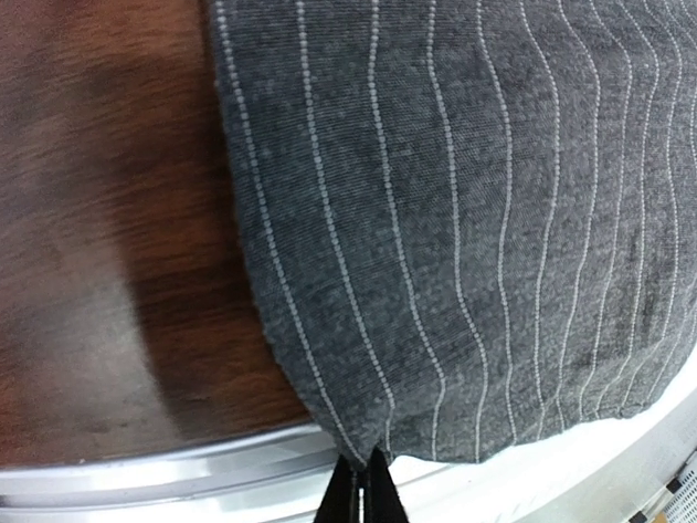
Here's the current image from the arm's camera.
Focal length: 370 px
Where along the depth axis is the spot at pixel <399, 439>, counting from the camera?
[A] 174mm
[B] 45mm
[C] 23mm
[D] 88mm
[D]
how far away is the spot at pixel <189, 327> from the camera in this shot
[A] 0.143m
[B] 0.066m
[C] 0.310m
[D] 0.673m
[B]
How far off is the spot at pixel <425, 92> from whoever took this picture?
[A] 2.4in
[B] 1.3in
[A]
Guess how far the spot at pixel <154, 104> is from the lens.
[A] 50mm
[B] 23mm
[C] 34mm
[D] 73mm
[A]
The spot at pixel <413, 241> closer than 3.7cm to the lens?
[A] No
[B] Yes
[A]
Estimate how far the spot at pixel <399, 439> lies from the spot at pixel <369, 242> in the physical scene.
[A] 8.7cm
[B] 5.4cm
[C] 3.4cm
[B]
